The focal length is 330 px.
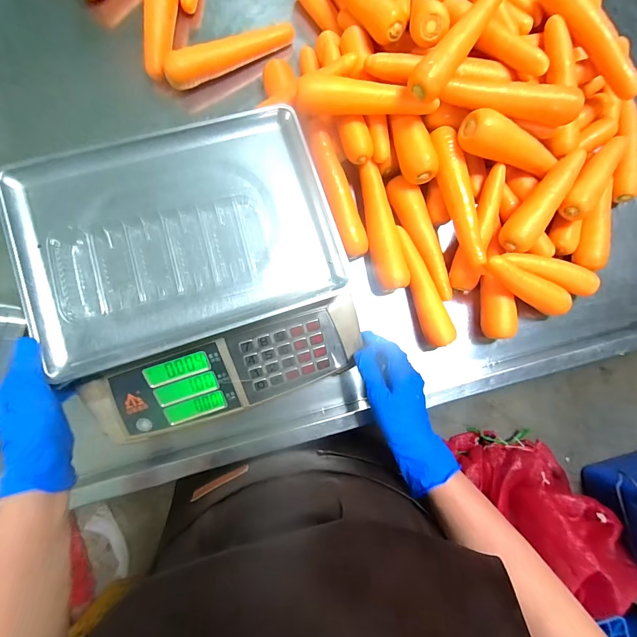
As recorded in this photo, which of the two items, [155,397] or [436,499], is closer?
[436,499]

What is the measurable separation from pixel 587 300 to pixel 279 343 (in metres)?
0.504

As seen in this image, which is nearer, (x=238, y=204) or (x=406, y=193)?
(x=238, y=204)

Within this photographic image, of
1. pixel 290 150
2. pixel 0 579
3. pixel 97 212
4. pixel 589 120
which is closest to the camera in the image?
pixel 0 579

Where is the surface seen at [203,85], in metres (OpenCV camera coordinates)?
(-0.185, -0.377, 0.521)

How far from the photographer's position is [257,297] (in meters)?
0.383

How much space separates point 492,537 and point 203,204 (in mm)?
458

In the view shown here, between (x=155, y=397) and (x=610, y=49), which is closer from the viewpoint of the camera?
(x=155, y=397)

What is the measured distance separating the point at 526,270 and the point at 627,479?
1.170 meters

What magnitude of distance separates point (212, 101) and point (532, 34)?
1.807 feet

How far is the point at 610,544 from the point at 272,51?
167.8cm

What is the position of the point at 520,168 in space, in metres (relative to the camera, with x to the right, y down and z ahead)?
(0.305, -0.227, 0.487)

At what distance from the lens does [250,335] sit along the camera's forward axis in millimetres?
406

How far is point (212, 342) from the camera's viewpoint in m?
0.398

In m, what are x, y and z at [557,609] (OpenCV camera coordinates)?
(0.201, 0.243, 0.291)

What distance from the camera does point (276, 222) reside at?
0.396 m

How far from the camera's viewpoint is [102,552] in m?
1.191

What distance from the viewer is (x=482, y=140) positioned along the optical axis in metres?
0.436

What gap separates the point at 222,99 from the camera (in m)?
0.533

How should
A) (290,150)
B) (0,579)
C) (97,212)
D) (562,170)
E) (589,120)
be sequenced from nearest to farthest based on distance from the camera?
(0,579), (97,212), (290,150), (562,170), (589,120)

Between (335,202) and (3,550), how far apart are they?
483 mm

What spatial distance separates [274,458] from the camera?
1.358 ft

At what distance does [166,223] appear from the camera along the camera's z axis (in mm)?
377
